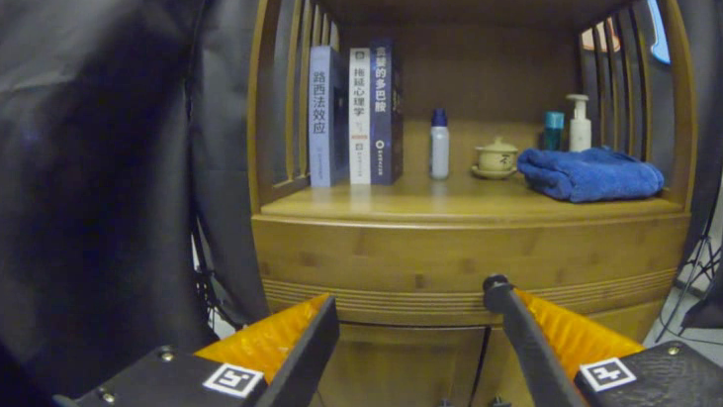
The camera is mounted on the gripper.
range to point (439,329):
34.9 cm
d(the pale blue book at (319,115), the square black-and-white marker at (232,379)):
46.0 cm
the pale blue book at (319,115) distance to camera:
48.3 cm
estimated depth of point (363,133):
50.7 cm
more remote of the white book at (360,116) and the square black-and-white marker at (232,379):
the white book
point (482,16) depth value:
50.4 cm
